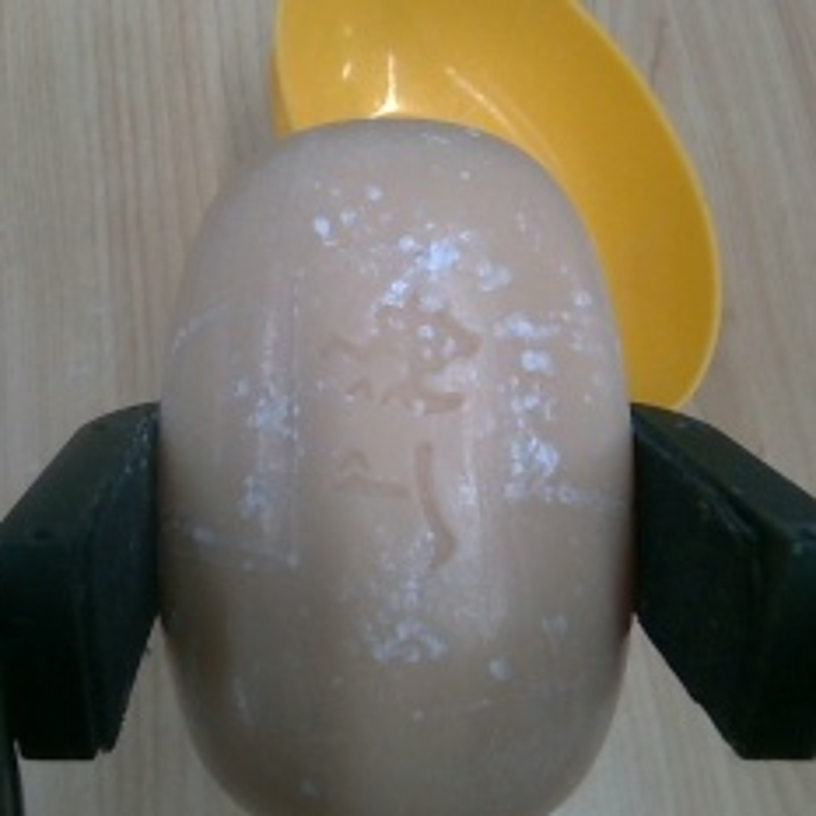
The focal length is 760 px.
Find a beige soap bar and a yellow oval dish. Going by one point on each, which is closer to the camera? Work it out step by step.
Beige soap bar: at (397, 450), depth ≈ 7.2 cm
Yellow oval dish: at (513, 68), depth ≈ 18.4 cm
Compare the depths: 7.2 < 18.4
Answer: beige soap bar
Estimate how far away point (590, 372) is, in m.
0.077
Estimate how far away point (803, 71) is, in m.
0.233
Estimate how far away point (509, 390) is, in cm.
7.3
